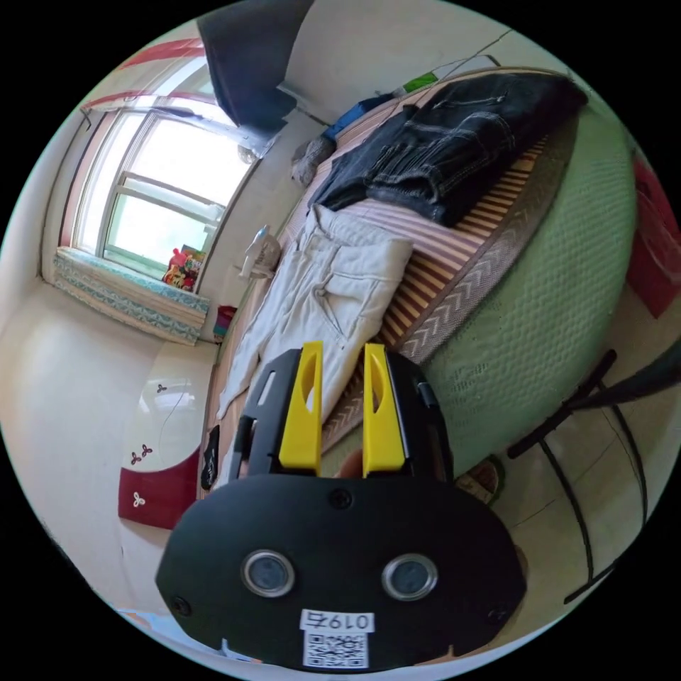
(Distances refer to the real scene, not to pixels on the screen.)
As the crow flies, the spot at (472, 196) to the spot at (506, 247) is 0.080 m.
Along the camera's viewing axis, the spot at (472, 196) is 0.157 m out.
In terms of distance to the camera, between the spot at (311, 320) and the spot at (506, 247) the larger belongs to the spot at (311, 320).
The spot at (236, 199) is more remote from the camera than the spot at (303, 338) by 1.071 m.
